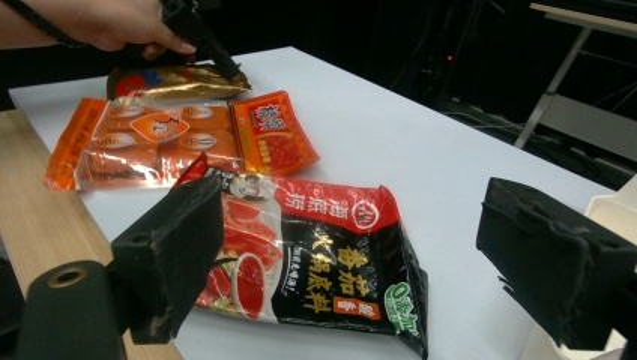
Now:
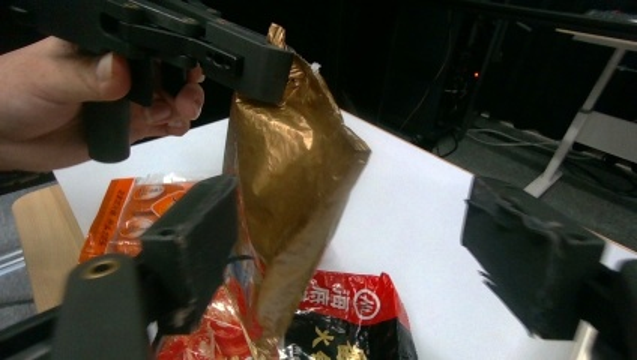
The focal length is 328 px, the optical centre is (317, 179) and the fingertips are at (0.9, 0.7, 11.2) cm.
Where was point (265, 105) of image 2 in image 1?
out of view
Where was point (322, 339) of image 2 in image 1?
[321, 243]
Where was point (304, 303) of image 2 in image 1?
[301, 212]
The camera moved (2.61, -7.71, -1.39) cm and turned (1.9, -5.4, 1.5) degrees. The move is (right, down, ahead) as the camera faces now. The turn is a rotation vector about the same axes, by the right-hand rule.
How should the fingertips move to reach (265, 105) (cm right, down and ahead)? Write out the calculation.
Match in image 1: out of view, so can't triangulate
Depth ≈ 14.0 cm
Right of the camera = (x − centre x) × depth ÷ focal length = (265 − 317) × 14.0 ÷ 328 = -2.2 cm
Down from the camera = (y − centre y) × depth ÷ focal length = (105 − 179) × 14.0 ÷ 328 = -3.2 cm
From the fingertips = (right, down, depth) − fingertips = (-2.2, -3.2, 14.0) − (0.9, 0.7, 11.2) = (-3.1, -3.9, 2.8) cm
Between the fingers? no
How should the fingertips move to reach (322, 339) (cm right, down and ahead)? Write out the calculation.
Match in image 1: (321, 243)
Lens distortion: small
With the camera's turn undone = (321, 243) rotated by (-1.9, 5.4, -1.5) degrees = (354, 254)
Shift in y = 254 − 339 = -85 px
Pixels from centre = 254 − 179 = 75 px
Depth = (focal length × move down − pixels from centre × move ahead) ÷ shift = (328 × (-7.71) − 75 × (-1.39)) ÷ (-85) = (-2528.88 − (-104.25)) ÷ (-85) = -2424.63 ÷ (-85) = 28.5 cm
Right of the camera ≈ 0.4 cm
Down from the camera ≈ 14.1 cm
From the fingertips = (right, down, depth) − fingertips = (0.4, 14.1, 28.5) − (0.9, 0.7, 11.2) = (-0.5, 13.4, 17.3) cm
Between the fingers? no
